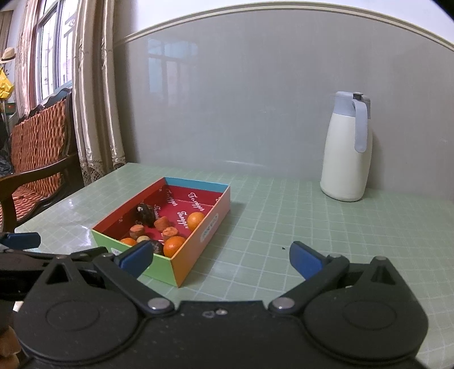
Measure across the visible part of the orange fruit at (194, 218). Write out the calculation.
Real size ~ 3.3 cm
Opposite edges: (188, 226), (200, 212)
Apparent size = sqrt((200 - 188)**2 + (226 - 212)**2) = 18 px
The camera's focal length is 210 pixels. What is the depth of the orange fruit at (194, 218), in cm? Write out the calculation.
Depth = focal length * real size / apparent size = 210 * 3.3 / 18 = 38.5 cm
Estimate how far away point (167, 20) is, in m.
0.54
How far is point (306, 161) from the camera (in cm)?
57.9
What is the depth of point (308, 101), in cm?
50.9
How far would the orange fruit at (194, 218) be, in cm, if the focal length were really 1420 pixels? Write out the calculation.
Depth = focal length * real size / apparent size = 1420 * 3.3 / 18 = 260.3 cm
